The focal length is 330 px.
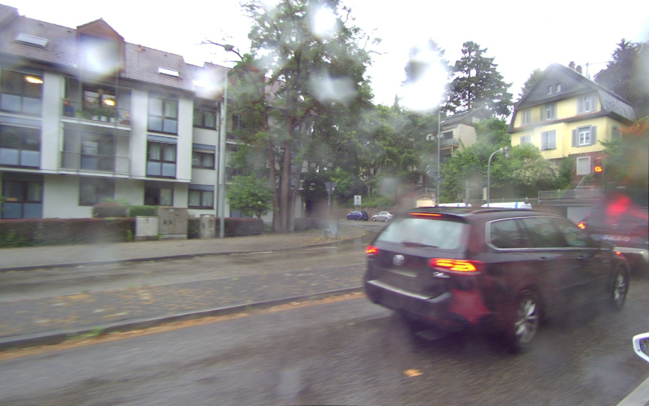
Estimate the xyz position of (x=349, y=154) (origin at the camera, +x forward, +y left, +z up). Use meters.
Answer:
(28.24, -1.89, 4.19)

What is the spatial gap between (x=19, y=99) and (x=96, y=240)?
11.4 m

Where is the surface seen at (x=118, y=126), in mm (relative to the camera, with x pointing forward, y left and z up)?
(19949, 12495, 4549)

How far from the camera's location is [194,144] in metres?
22.9

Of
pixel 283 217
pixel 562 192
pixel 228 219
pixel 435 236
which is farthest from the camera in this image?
pixel 562 192

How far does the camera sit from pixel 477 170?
38.1m

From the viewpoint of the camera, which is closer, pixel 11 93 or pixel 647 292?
pixel 647 292

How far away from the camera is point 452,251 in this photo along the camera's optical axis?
3254 millimetres

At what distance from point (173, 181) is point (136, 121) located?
4152mm

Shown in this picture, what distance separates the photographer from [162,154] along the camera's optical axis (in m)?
21.2

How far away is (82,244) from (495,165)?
118ft

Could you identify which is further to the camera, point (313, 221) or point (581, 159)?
point (581, 159)

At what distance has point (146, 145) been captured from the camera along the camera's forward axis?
2055cm

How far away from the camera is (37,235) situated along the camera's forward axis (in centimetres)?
1194

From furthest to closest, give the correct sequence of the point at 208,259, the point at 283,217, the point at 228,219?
the point at 283,217 > the point at 228,219 > the point at 208,259

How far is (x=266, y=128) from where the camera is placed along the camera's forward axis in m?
18.4

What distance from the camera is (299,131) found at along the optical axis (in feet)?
72.4

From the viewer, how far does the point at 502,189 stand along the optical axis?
36.3 metres

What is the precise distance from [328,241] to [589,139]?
1358 inches

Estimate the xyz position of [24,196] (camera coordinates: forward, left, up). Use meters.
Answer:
(18.31, 16.62, 0.46)

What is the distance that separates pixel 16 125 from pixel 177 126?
946cm

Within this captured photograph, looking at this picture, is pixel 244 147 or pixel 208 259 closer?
pixel 208 259

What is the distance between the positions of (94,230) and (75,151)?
31.2 ft
